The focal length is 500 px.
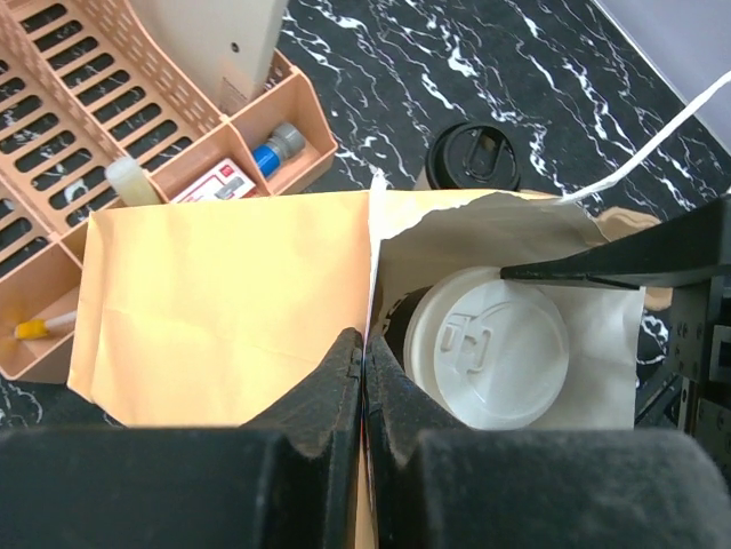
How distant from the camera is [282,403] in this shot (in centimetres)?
8.9

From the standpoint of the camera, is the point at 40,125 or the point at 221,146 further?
the point at 40,125

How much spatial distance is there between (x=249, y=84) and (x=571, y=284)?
1.050 feet

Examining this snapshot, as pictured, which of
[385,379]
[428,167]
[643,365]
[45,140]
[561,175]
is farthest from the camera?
[561,175]

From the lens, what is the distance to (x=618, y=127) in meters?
0.618

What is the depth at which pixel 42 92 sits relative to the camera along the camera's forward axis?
1.547 ft

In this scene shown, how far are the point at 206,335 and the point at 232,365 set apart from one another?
0.73 inches

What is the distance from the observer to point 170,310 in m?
0.202

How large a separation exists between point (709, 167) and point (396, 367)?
0.706 meters

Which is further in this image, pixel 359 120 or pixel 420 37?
pixel 420 37

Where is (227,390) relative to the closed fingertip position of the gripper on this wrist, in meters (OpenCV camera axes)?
(-0.049, 0.023, 0.030)

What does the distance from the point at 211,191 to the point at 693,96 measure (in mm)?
642

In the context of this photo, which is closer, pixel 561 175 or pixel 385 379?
pixel 385 379

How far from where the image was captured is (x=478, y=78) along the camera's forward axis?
59.1cm

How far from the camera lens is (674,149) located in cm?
62.9

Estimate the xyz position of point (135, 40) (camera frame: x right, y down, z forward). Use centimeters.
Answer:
(-20.7, -21.1, 44.5)

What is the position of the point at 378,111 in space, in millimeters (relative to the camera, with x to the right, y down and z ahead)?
(15, -181, 551)

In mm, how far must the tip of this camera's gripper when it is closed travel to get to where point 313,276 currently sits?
25

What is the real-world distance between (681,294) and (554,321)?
0.205ft

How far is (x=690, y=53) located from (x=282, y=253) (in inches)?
28.96

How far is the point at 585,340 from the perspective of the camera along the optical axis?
267 millimetres

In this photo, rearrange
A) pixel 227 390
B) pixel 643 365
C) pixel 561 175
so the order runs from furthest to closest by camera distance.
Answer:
pixel 561 175, pixel 643 365, pixel 227 390

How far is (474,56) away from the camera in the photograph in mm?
598

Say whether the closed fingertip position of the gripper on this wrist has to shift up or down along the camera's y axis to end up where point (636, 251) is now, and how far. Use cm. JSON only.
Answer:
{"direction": "up", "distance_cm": 2.8}

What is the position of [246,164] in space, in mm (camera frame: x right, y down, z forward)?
(-107, -99, 446)

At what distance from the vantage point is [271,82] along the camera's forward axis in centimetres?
45.4

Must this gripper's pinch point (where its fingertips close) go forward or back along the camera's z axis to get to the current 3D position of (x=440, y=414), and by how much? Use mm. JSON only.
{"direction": "back", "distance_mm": 68}
